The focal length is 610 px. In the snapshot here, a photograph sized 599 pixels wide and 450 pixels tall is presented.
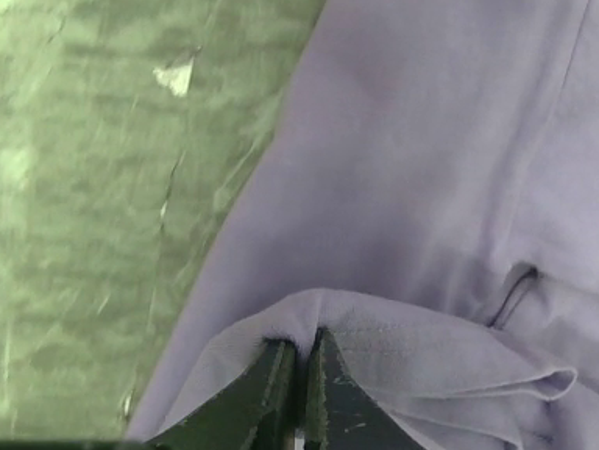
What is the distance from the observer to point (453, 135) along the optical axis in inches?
7.21

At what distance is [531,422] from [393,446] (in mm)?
159

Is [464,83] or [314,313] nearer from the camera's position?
[314,313]

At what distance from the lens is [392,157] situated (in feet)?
0.596

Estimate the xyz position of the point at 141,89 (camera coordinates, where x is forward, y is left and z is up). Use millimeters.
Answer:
(163, 41, 35)

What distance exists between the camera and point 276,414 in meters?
0.091

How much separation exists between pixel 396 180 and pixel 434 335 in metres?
0.048

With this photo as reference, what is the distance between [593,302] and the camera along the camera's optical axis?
0.225 meters

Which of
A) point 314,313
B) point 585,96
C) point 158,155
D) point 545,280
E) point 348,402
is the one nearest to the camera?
point 348,402

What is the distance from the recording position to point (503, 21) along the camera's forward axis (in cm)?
17.6

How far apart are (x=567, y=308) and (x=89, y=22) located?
0.185 m

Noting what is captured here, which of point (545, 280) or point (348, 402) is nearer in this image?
point (348, 402)

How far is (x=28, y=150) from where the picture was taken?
0.527ft

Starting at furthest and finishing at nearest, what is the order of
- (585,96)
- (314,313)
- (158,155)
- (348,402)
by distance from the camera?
(585,96) → (158,155) → (314,313) → (348,402)

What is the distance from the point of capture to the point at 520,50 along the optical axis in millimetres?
179

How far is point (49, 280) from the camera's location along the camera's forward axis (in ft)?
0.571

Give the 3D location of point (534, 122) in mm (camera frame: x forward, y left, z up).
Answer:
(189, -73, 32)

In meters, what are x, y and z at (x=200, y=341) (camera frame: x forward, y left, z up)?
(0.190, 0.031, -0.036)

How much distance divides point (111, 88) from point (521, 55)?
0.381 ft

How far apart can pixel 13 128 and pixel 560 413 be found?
201 mm

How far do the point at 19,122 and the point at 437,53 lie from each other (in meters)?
0.113

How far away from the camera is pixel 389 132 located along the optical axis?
0.179 metres
